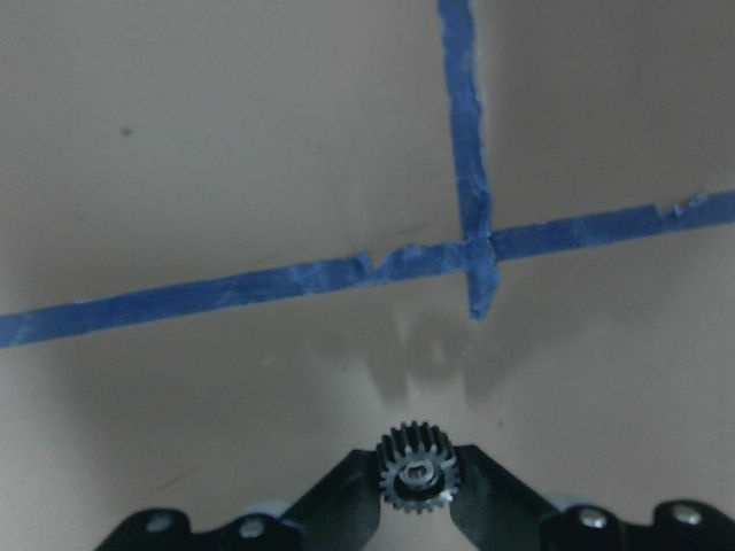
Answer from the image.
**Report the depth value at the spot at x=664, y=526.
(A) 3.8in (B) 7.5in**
A

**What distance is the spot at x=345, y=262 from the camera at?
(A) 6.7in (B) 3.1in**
A

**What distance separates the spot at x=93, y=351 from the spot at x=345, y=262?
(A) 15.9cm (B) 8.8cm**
B

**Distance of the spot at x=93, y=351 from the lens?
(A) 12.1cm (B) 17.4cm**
B

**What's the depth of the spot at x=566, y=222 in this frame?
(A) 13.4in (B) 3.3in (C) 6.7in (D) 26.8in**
C

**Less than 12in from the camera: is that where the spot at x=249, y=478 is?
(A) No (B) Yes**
B

